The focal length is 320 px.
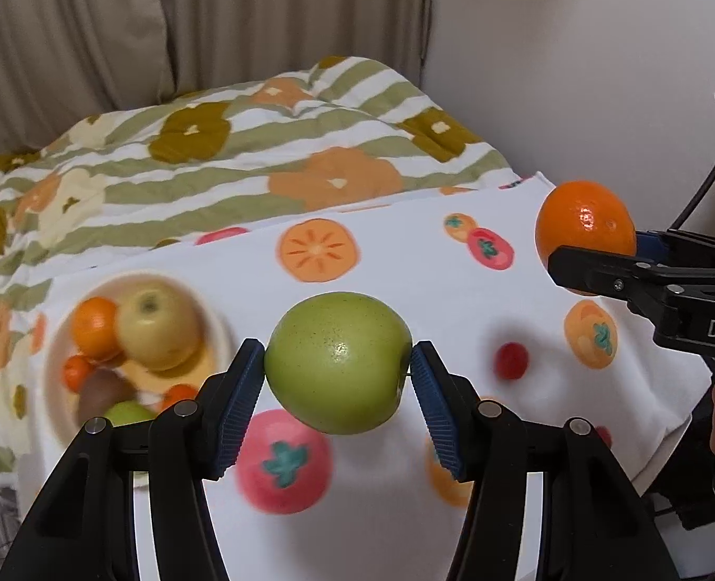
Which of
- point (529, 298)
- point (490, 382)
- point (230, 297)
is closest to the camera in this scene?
point (490, 382)

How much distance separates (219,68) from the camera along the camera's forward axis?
92.0 centimetres

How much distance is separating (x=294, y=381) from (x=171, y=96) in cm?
122.7

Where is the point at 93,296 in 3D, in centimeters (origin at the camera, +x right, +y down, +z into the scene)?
(-25.6, 1.2, 23.8)

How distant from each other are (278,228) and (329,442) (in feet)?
0.75

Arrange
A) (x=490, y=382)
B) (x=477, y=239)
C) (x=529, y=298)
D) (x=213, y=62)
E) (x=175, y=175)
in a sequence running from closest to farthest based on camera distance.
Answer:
(x=490, y=382) → (x=529, y=298) → (x=477, y=239) → (x=175, y=175) → (x=213, y=62)

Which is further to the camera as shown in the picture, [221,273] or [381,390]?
[221,273]

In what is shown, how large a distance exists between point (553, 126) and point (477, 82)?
0.37 meters

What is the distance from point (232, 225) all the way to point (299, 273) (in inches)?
13.63

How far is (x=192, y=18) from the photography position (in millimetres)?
697

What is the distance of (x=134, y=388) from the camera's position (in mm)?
216

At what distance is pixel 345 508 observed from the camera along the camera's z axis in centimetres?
19.8

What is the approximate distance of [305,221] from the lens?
35.2 centimetres

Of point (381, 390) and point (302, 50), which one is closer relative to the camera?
point (381, 390)

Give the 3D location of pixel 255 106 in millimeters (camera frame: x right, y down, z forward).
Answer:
(-268, -484, 727)

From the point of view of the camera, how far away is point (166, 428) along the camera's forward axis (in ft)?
0.22

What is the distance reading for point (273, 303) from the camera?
0.29 m

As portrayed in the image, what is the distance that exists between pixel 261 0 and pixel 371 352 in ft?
4.23

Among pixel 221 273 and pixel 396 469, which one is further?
pixel 221 273

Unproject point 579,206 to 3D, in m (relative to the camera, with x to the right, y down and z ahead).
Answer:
(0.114, -0.040, 0.132)

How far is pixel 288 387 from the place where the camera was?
105 millimetres

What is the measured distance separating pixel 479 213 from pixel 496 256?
70 mm

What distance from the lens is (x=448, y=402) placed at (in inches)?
3.33
